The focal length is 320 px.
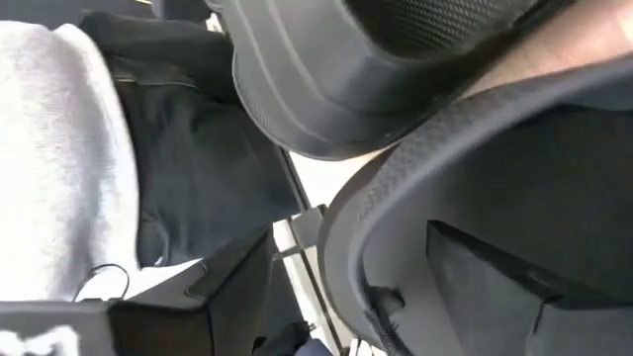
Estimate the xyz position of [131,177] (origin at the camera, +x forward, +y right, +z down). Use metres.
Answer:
(0.396, -0.231, -0.003)

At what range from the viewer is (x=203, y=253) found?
1.434 feet

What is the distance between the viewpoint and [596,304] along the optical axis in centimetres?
5.5

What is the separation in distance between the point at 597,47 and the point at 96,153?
0.445 m

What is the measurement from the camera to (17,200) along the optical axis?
12.88 inches

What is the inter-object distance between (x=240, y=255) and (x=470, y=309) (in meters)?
0.058

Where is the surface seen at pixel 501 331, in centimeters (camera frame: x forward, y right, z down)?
(6.8, 4.0, 3.3)

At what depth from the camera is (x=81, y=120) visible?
0.372 metres

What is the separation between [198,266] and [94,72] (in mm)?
433

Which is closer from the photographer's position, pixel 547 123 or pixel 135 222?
pixel 547 123

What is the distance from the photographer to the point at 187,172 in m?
0.424

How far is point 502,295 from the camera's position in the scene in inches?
2.66

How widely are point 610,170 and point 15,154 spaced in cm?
46.1

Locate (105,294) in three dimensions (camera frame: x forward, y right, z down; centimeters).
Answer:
(39.4, -26.3, 14.2)

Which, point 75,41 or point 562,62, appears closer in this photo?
point 562,62

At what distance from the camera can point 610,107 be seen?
87mm

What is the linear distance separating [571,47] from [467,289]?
0.251ft

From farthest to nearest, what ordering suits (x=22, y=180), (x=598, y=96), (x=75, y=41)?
(x=75, y=41) → (x=22, y=180) → (x=598, y=96)

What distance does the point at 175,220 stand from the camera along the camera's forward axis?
0.421m

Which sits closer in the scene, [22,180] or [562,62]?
[562,62]

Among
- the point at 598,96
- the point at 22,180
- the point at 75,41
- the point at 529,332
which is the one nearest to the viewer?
the point at 529,332

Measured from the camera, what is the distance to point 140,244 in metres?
0.403

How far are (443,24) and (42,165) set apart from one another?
1.363ft
